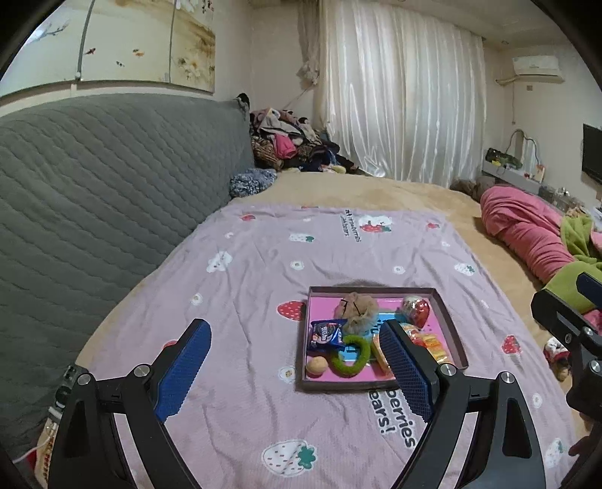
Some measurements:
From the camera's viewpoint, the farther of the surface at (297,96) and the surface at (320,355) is the surface at (297,96).
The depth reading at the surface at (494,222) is 718 mm.
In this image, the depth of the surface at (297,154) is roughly 1715 mm.
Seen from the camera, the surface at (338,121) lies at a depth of 2165 mm.
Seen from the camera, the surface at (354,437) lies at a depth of 256 mm.
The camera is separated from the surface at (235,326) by 443 mm.
